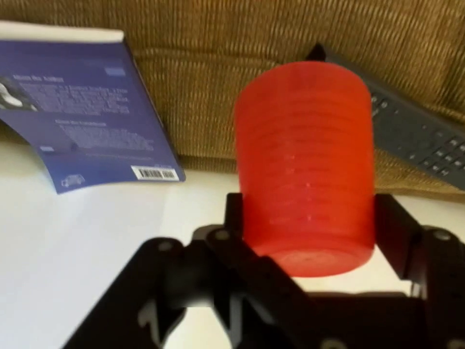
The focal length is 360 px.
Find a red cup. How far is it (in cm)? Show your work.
Location: (302, 105)
Opposite edges: (300, 62), (311, 276)
Span in the image = sqrt((311 - 300)**2 + (276 - 62)**2) = 214 px
Actual span ~ 9.5 cm
Distance = focal length * actual span / span in the image = 360 * 9.5 / 214 = 16.0 cm
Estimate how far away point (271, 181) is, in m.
0.147
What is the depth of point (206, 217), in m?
0.416
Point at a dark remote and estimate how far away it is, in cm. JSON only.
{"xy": [416, 136], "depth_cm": 28.2}
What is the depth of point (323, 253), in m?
0.139
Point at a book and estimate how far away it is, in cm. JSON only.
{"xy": [50, 75], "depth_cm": 26.9}
